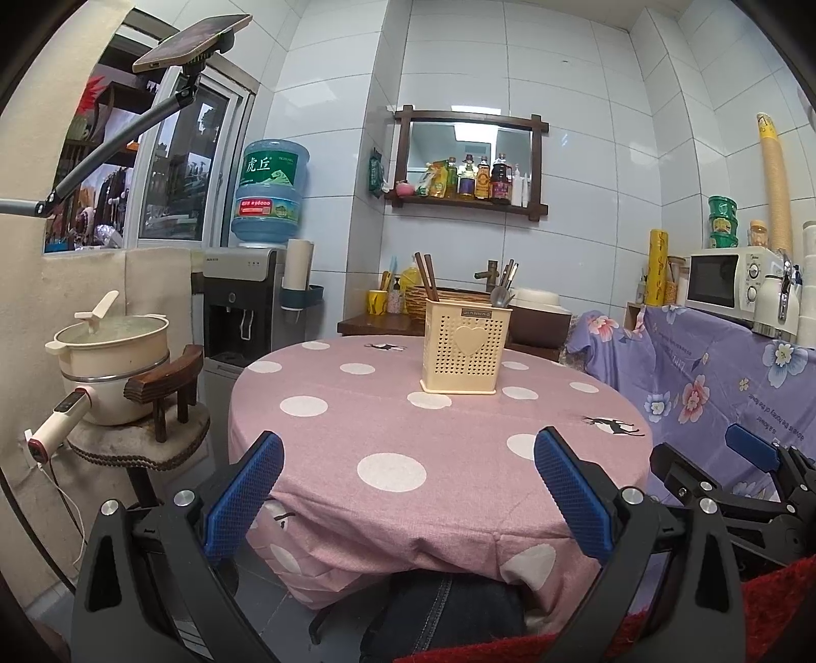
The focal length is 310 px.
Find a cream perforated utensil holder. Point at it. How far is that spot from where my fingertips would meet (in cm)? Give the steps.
Where the fingertips would meet: at (408, 423), depth: about 13.1 cm
Cream perforated utensil holder: at (465, 337), depth: about 51.3 cm
Ahead = object depth - fingertip depth = 51.3 - 13.1 = 38.2 cm
Right of the fingertips: about 9.5 cm
Down from the fingertips: about -4.2 cm
Total distance = sqrt(ahead^2 + right^2 + down^2) = sqrt(38.2^2 + 9.5^2 + (-4.2)^2) = 39.6 cm
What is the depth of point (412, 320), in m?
1.274
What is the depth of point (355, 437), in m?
0.365
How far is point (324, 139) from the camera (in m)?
1.058
